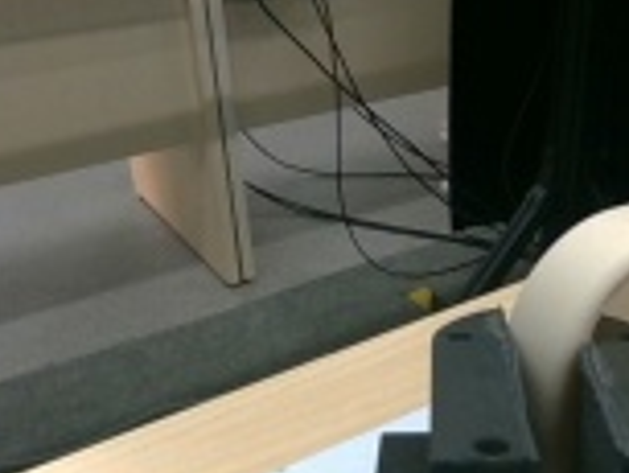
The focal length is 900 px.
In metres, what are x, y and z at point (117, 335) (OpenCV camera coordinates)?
(-0.375, 0.197, 1.823)

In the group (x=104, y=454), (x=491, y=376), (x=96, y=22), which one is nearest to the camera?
(x=491, y=376)

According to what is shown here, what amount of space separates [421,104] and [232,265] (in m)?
0.722

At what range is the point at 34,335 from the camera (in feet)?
6.065

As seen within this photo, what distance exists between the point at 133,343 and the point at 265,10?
0.673 meters

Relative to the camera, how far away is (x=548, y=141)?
5.101ft

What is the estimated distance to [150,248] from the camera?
2.125 meters

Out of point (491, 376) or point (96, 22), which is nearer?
point (491, 376)

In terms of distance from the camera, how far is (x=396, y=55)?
185.7 cm

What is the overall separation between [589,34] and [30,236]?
1.397 meters

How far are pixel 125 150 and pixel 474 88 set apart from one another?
2.129ft

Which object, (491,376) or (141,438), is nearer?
(491,376)

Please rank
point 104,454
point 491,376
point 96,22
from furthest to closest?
point 96,22 → point 104,454 → point 491,376

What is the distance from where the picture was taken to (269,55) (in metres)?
1.754

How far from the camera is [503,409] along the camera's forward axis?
8.6cm

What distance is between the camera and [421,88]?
192.1 cm

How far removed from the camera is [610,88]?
4.768 feet

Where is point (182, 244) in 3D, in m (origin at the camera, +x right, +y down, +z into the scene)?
(-0.289, 0.024, 2.138)

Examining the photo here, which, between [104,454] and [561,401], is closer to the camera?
[561,401]

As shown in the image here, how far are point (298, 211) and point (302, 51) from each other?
557 millimetres

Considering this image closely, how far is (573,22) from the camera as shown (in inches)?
56.24

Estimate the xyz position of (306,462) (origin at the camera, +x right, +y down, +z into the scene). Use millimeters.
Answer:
(-3, 114, 446)

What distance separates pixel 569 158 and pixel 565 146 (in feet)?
0.074
